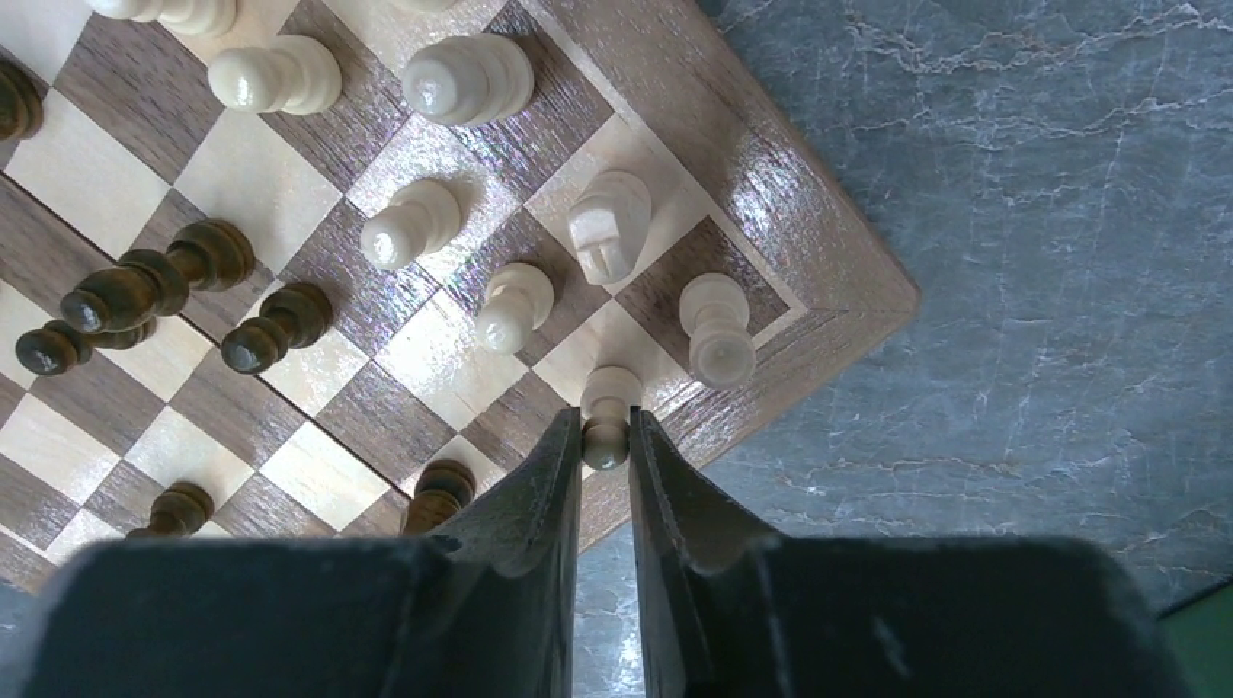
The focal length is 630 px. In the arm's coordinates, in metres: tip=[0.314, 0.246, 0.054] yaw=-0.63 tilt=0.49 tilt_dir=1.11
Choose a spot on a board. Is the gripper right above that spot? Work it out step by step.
Board: at (306, 442)
Spot straight below the gripper: (605, 424)
Offset right in the image ≈ -0.089 m
Offset up in the image ≈ -0.019 m
Image right, in the arm's axes = (cos(yaw), sin(yaw)) = (cos(-0.63), sin(-0.63)) = (0.808, -0.589)
Image up, in the arm's axes = (-sin(yaw), cos(yaw)) = (0.589, 0.808)
Move = offset right × image right + offset up × image up = -0.089 × (0.808, -0.589) + (-0.019) × (0.589, 0.808) = (-0.083, 0.037) m
Goal = tip + move = (0.314, 0.246) + (-0.083, 0.037) = (0.231, 0.283) m
Length of the move = √((-0.083)² + 0.037²) = 0.091 m
Lined up (within 0.02 m)? 0.091 ≥ 0.02, so no
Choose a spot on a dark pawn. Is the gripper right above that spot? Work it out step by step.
Dark pawn: at (292, 320)
Spot straight below the gripper: (605, 424)
Offset right in the image ≈ -0.074 m
Offset up in the image ≈ 0.024 m
Image right, in the arm's axes = (cos(yaw), sin(yaw)) = (cos(-0.63), sin(-0.63)) = (0.808, -0.589)
Image up, in the arm's axes = (-sin(yaw), cos(yaw)) = (0.589, 0.808)
Move = offset right × image right + offset up × image up = -0.074 × (0.808, -0.589) + 0.024 × (0.589, 0.808) = (-0.046, 0.063) m
Goal = tip + move = (0.314, 0.246) + (-0.046, 0.063) = (0.268, 0.309) m
Length of the move = √((-0.046)² + 0.063²) = 0.078 m
Lined up (within 0.02 m)? 0.078 ≥ 0.02, so no
